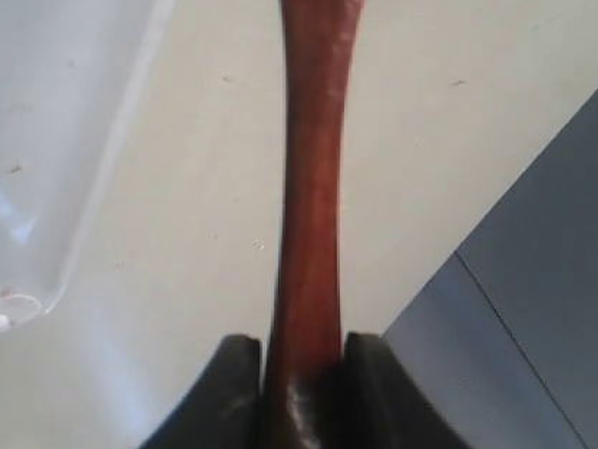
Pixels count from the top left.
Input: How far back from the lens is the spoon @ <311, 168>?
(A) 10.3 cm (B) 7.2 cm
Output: (A) 10.3 cm
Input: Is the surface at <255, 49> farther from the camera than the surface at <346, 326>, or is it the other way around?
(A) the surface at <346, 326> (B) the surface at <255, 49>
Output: (A) the surface at <346, 326>
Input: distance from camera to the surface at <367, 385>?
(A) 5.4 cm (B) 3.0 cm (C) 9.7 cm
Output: (C) 9.7 cm
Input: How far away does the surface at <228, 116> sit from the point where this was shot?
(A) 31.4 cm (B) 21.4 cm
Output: (A) 31.4 cm
